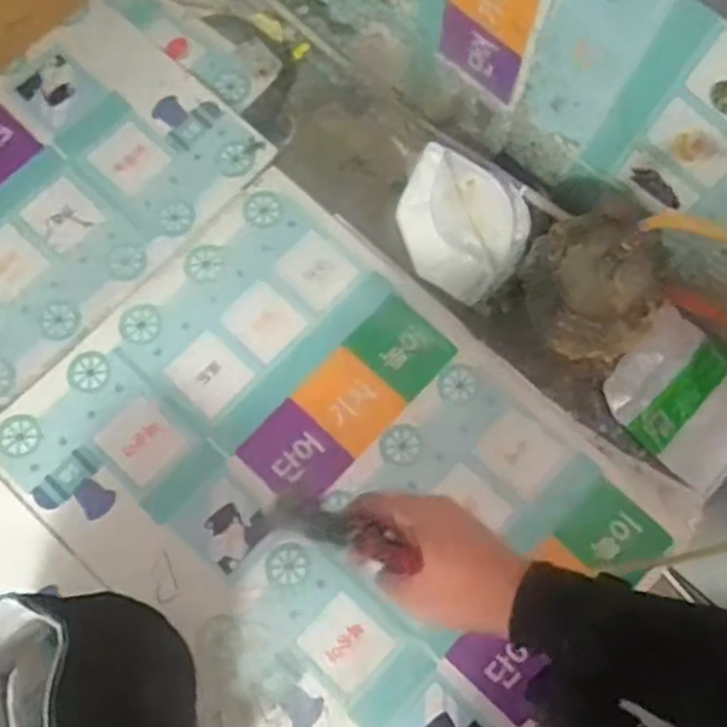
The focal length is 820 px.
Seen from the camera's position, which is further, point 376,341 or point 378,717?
point 376,341

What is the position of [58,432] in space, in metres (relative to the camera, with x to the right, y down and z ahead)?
(-0.280, 0.063, 0.755)

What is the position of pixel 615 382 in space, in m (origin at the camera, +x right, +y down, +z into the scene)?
(0.241, 0.018, 0.772)

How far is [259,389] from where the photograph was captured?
0.766 meters

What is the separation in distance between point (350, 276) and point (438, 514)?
319 millimetres

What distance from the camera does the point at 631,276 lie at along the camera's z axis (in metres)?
0.662

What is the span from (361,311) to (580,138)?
253mm

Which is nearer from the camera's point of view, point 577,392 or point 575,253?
point 575,253

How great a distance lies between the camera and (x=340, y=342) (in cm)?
77.9

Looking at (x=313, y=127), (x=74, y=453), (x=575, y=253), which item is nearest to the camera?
(x=575, y=253)

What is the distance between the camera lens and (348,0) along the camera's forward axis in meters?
0.815

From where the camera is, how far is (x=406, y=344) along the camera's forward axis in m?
0.780

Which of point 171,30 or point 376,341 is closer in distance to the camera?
point 376,341

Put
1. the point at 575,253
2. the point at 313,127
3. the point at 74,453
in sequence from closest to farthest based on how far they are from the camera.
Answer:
the point at 575,253 < the point at 74,453 < the point at 313,127

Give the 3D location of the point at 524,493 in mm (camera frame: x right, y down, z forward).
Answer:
(148, 119, 742)

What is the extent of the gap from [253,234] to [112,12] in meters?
0.299

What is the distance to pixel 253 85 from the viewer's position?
858mm

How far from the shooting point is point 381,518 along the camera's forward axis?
0.554m

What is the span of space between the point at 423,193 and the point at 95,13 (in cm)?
41.8

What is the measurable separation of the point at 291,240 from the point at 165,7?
302 millimetres

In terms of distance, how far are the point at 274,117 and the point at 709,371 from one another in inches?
20.00

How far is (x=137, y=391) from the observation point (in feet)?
2.509

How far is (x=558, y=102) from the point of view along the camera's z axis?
2.295 feet
